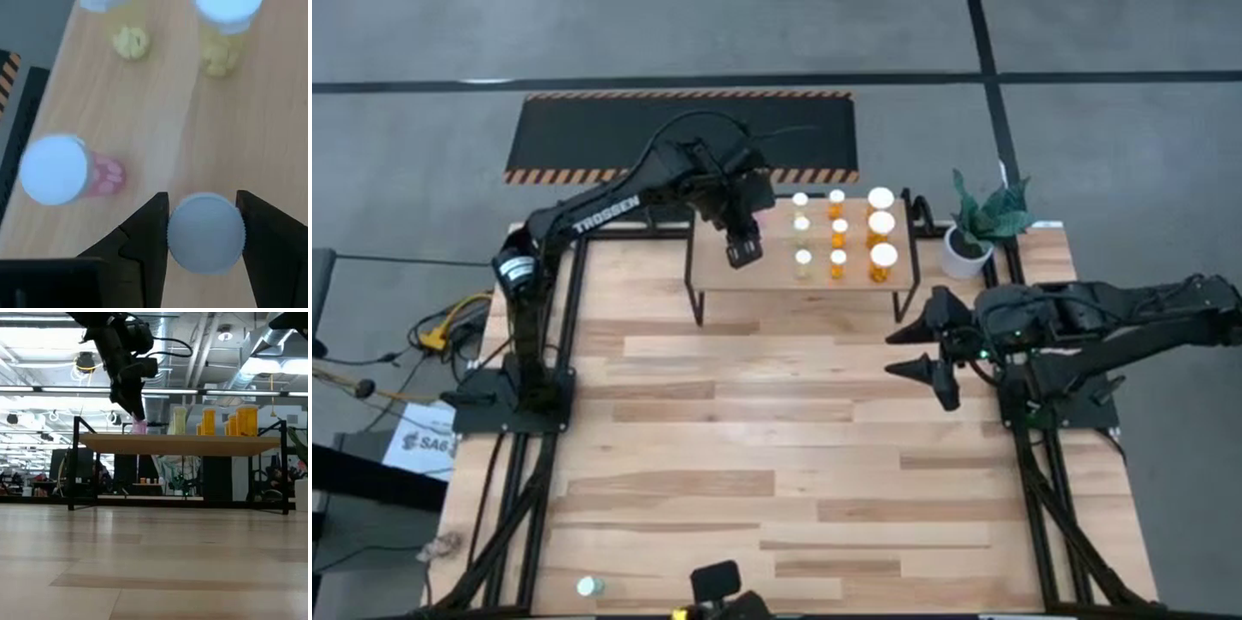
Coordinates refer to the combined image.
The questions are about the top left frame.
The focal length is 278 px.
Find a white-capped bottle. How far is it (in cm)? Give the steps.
Location: (205, 233)
Edge pixels: (200, 273), (213, 194)
Size in the image = sqrt((213 - 200)^2 + (273 - 194)^2) = 80 px
Real size: about 2.7 cm
Distance = focal length * real size / size in the image = 278 * 2.7 / 80 = 9.4 cm
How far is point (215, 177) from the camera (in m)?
0.157
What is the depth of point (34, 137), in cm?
16.8
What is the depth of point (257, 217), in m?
0.083
